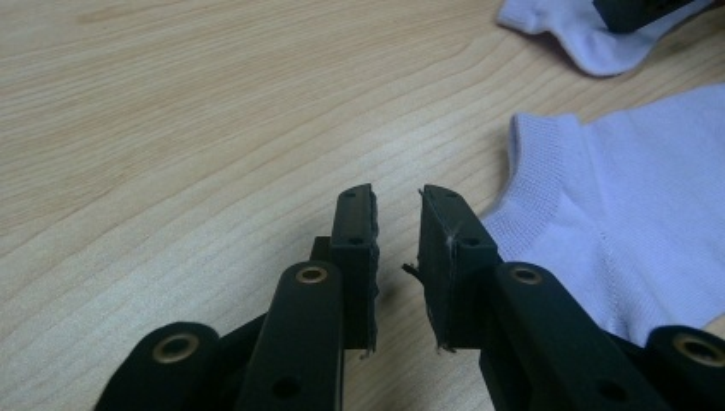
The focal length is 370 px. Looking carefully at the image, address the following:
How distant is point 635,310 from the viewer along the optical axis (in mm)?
113

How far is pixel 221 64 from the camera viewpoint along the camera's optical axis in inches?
6.22

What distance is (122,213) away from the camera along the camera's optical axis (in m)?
0.123

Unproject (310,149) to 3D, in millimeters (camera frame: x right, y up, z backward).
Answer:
(-20, 21, -141)

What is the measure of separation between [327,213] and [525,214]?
0.068 metres

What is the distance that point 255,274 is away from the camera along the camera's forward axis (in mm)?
118

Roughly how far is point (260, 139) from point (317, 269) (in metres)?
0.083

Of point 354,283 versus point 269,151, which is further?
point 269,151

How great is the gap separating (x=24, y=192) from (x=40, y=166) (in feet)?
0.034

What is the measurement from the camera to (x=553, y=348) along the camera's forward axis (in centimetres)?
5.4

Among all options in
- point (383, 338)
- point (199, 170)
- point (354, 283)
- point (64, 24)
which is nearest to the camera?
point (354, 283)

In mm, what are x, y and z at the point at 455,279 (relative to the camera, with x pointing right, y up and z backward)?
(19, -15, -76)

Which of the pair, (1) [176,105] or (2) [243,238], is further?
(1) [176,105]

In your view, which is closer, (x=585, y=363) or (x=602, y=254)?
(x=585, y=363)

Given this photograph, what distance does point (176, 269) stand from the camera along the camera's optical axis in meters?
0.116

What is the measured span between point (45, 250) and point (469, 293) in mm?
128

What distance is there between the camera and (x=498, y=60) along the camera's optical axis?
0.172m

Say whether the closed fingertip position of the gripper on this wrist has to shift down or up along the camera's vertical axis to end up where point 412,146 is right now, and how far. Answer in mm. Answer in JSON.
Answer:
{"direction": "up", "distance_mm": 31}

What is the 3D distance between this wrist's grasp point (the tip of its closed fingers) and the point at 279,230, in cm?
3.9

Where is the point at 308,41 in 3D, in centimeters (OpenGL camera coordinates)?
(-2.5, 7.4, -16.8)

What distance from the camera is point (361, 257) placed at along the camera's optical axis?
0.247ft

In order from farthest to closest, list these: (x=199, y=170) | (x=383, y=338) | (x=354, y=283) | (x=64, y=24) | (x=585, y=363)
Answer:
(x=64, y=24) > (x=199, y=170) > (x=383, y=338) > (x=354, y=283) > (x=585, y=363)

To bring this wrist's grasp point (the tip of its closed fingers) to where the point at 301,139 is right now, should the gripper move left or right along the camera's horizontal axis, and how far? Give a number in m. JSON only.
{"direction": "left", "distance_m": 0.033}

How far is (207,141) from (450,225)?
10.1 centimetres

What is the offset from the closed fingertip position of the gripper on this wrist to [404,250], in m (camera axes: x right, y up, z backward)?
(0.004, -0.008, -0.012)

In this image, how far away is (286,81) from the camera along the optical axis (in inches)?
6.14

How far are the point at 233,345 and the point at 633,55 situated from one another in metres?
0.208
